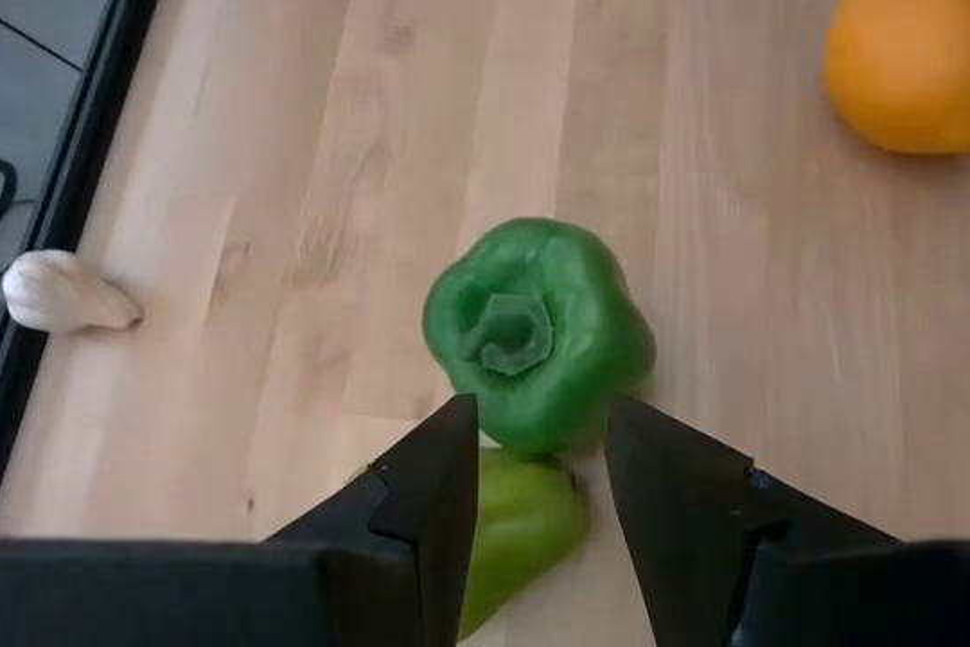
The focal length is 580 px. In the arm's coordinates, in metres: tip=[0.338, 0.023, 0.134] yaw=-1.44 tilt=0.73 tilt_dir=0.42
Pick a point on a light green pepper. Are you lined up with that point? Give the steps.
Light green pepper: at (521, 522)
Going straight down, the gripper lands at: (602, 486)
Offset right in the image ~ -0.026 m
Offset up in the image ~ -0.014 m
Image right, in the arm's axes = (cos(yaw), sin(yaw)) = (cos(-1.44), sin(-1.44)) = (0.130, -0.991)
Image up, in the arm's axes = (-sin(yaw), cos(yaw)) = (0.991, 0.130)
Move = offset right * image right + offset up * image up = -0.026 * (0.130, -0.991) + (-0.014) * (0.991, 0.130) = (-0.017, 0.024) m
Target = tip + move = (0.338, 0.023) + (-0.017, 0.024) = (0.321, 0.047) m
Length of the move = sqrt((-0.017)**2 + 0.024**2) = 0.029 m
Lined up (within 0.02 m)? 0.029 >= 0.02, so no
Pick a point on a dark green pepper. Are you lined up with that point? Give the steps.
Dark green pepper: at (536, 333)
Going straight down, the gripper lands at: (602, 486)
Offset right in the image ~ -0.012 m
Offset up in the image ~ 0.042 m
Image right, in the arm's axes = (cos(yaw), sin(yaw)) = (cos(-1.44), sin(-1.44)) = (0.130, -0.991)
Image up, in the arm's axes = (-sin(yaw), cos(yaw)) = (0.991, 0.130)
Move = offset right * image right + offset up * image up = -0.012 * (0.130, -0.991) + 0.042 * (0.991, 0.130) = (0.040, 0.017) m
Target = tip + move = (0.338, 0.023) + (0.040, 0.017) = (0.378, 0.040) m
Length of the move = sqrt(0.040**2 + 0.017**2) = 0.043 m
Lined up (within 0.02 m)? 0.043 >= 0.02, so no
